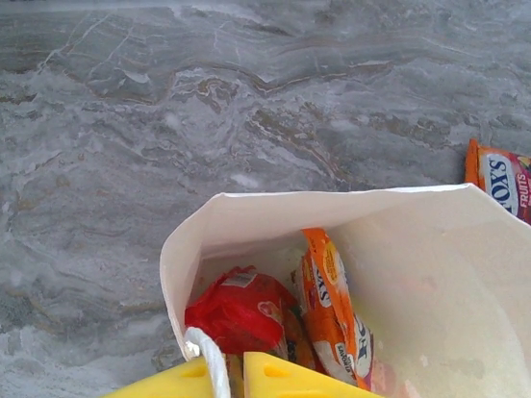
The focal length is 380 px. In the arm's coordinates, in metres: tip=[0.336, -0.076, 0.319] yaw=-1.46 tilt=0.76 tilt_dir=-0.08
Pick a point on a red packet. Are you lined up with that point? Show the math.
Red packet: at (238, 312)
Where the gripper would land, going straight down: (181, 354)
Offset right in the picture ≈ 0.036 m
Offset up in the picture ≈ 0.031 m
Picture right, in the arm's axes = (cos(yaw), sin(yaw)) = (cos(-1.46), sin(-1.46)) = (0.111, -0.994)
Picture up, in the arm's axes = (-sin(yaw), cos(yaw)) = (0.994, 0.111)
Move = offset right * picture right + offset up * picture up = 0.036 * (0.111, -0.994) + 0.031 * (0.994, 0.111) = (0.035, -0.032) m
New position = tip + move = (0.336, -0.076) + (0.035, -0.032) = (0.371, -0.108) m
Length of the move = sqrt(0.035^2 + (-0.032)^2) = 0.047 m
Lined up (within 0.02 m)? 0.047 >= 0.02, so no
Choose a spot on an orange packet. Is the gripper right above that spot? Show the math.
Orange packet: at (329, 308)
Where the gripper would land, going straight down: (181, 354)
Offset right in the picture ≈ 0.097 m
Offset up in the picture ≈ 0.032 m
Picture right, in the arm's axes = (cos(yaw), sin(yaw)) = (cos(-1.46), sin(-1.46)) = (0.111, -0.994)
Picture up, in the arm's axes = (-sin(yaw), cos(yaw)) = (0.994, 0.111)
Move = offset right * picture right + offset up * picture up = 0.097 * (0.111, -0.994) + 0.032 * (0.994, 0.111) = (0.043, -0.093) m
New position = tip + move = (0.336, -0.076) + (0.043, -0.093) = (0.379, -0.169) m
Length of the move = sqrt(0.043^2 + (-0.093)^2) = 0.102 m
Lined up (within 0.02 m)? 0.102 >= 0.02, so no
